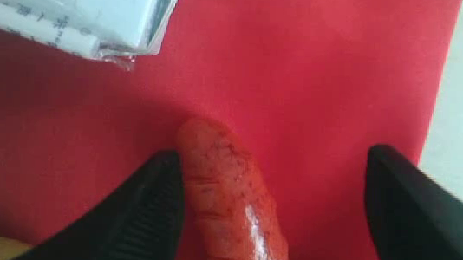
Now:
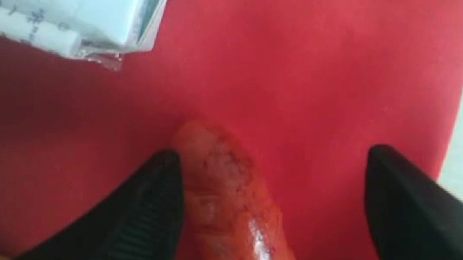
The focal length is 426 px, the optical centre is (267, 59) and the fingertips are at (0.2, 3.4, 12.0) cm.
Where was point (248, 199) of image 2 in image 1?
[245, 188]
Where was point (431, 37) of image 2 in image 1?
[409, 43]
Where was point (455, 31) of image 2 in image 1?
[431, 37]
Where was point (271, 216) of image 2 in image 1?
[266, 202]
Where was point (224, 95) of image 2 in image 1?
[224, 94]
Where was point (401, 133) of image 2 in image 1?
[383, 129]
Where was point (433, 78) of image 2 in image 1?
[411, 79]
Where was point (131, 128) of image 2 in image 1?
[139, 123]
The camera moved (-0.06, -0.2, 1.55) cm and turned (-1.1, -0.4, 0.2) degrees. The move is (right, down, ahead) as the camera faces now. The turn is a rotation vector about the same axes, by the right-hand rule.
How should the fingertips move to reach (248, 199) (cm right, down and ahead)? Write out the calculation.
In image 1: (245, 188)
Lens distortion: small
With the camera's turn undone = (245, 188) rotated by (1.1, 0.4, -0.2) degrees = (249, 179)
Shift in y = 179 - 199 = -20 px
Pixels from centre = 179 - 59 = 120 px
Depth = (focal length * move down - pixels from centre * move ahead) / shift = (426 * (-0.2) - 120 * 1.55) / (-20) = (-85.2 - 186) / (-20) = -271.2 / (-20) = 13.6 cm
Right of the camera = (x - centre x) * depth / focal length = (248 - 267) * 13.6 / 426 = -0.6 cm
Down from the camera = (y - centre y) * depth / focal length = (199 - 59) * 13.6 / 426 = 4.5 cm
From the fingertips = (right, down, depth) - fingertips = (-0.6, 4.5, 13.6) - (0.2, 3.4, 12.0) = (-0.8, 1.1, 1.6) cm
If I closed now, would that point be between the fingertips? maybe
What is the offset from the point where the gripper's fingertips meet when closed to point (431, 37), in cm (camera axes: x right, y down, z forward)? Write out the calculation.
In image 1: (409, 43)
Lens distortion: small
With the camera's turn undone = (409, 43) rotated by (1.1, 0.4, -0.2) degrees = (412, 34)
Shift in x = 412 - 431 = -19 px
Pixels from centre = 412 - 267 = 145 px
Depth = (focal length * move right - pixels from centre * move ahead) / shift = (426 * (-0.06) - 145 * 1.55) / (-19) = (-25.56 - 224.75) / (-19) = -250.31 / (-19) = 13.2 cm
Right of the camera = (x - centre x) * depth / focal length = (431 - 267) * 13.2 / 426 = 5.1 cm
Down from the camera = (y - centre y) * depth / focal length = (37 - 59) * 13.2 / 426 = -0.7 cm
From the fingertips = (right, down, depth) - fingertips = (5.1, -0.7, 13.2) - (0.2, 3.4, 12.0) = (4.9, -4.1, 1.2) cm
If I closed now, would that point be between the fingertips? no
